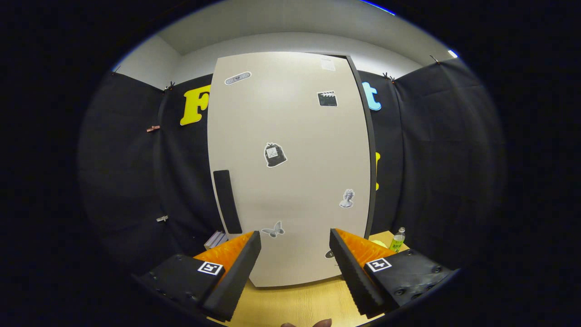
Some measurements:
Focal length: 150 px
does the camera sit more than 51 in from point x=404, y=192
no

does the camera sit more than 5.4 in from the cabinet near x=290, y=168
yes

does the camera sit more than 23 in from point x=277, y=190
no

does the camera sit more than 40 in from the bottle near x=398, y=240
no

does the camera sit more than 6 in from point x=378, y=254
no

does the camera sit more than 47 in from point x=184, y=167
no

